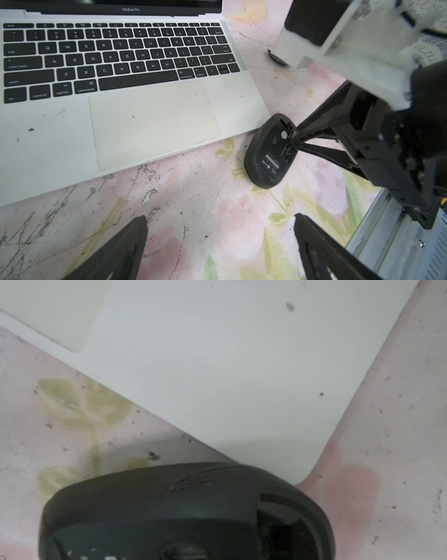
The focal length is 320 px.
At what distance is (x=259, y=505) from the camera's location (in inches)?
3.52

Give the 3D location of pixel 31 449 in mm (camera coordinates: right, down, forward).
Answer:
(-69, 11, 126)

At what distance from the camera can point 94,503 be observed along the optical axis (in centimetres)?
9.9

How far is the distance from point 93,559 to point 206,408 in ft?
0.18

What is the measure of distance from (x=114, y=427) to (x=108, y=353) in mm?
26

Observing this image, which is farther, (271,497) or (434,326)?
(434,326)

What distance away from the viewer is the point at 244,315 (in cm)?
10.8

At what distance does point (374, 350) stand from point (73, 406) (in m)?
0.11

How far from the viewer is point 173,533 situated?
0.301 ft

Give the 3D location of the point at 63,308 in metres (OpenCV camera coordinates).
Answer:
(-0.049, -0.032, 0.110)

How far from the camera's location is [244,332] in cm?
10.8

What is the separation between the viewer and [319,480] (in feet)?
0.40

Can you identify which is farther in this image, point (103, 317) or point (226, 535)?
point (103, 317)

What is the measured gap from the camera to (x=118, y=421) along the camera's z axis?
12.3 centimetres

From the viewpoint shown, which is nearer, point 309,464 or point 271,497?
point 271,497

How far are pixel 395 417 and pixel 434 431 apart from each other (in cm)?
1.7

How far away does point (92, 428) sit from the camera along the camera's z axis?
0.408ft

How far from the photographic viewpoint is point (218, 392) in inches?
4.36

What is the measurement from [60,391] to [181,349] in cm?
4.8

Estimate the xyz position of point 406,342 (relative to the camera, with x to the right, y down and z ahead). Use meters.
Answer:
(0.068, -0.026, 0.115)

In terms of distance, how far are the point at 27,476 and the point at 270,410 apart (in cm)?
9.3
